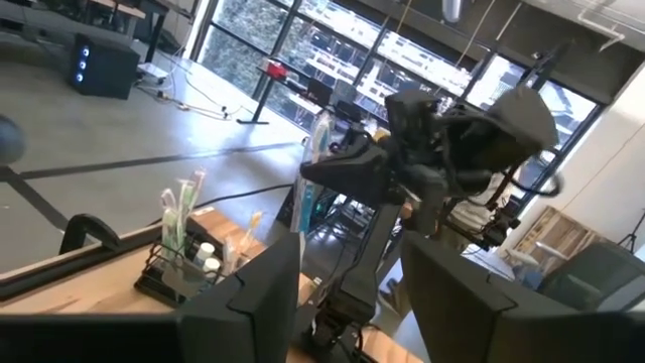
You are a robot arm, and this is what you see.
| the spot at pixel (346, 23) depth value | 14.0 ft |
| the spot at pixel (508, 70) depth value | 12.9 ft |
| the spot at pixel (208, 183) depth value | 8.8 ft |
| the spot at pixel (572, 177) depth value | 12.4 ft |
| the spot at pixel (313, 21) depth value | 14.4 ft |
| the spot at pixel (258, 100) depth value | 15.7 ft |
